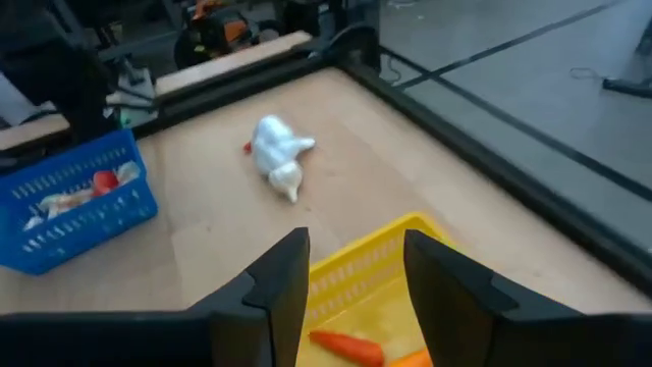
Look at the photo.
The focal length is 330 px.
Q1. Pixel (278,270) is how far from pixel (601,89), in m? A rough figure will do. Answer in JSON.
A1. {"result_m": 2.29}

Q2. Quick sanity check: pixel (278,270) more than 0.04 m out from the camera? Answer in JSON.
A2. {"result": true}

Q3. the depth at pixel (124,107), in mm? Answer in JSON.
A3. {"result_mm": 474}

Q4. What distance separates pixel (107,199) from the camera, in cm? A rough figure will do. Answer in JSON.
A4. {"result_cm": 31}

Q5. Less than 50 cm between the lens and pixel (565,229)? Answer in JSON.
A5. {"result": true}

